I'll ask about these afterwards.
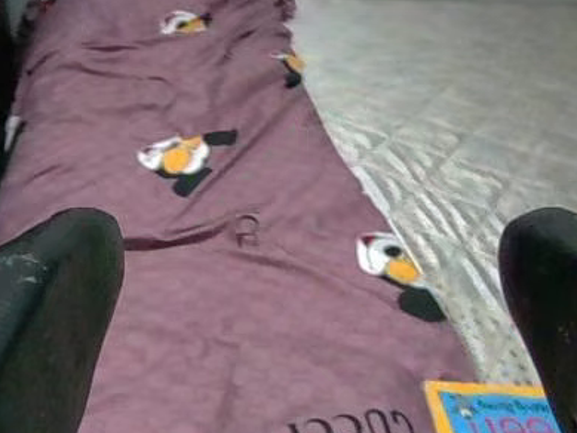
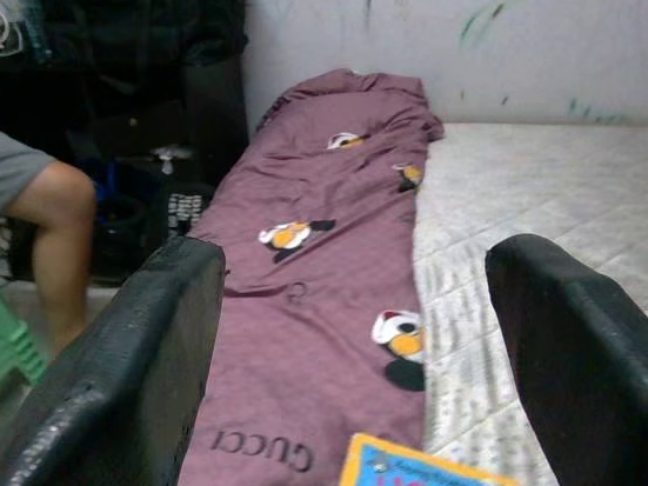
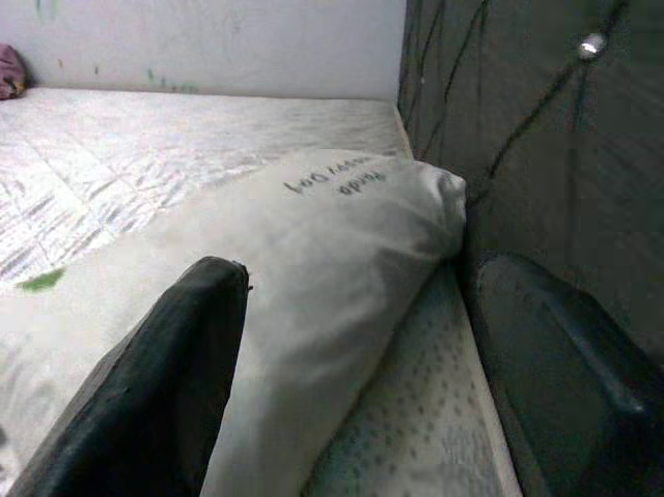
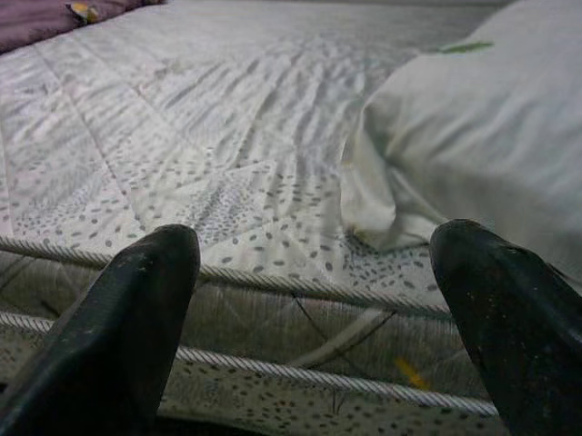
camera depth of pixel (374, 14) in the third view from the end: 1322 millimeters
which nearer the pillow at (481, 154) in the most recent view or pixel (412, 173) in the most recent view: the pillow at (481, 154) in the most recent view
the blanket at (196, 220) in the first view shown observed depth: 680 millimeters
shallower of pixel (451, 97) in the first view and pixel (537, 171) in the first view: pixel (537, 171) in the first view
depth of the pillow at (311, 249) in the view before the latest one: 401 millimeters
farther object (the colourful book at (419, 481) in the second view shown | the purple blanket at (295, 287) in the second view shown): the purple blanket
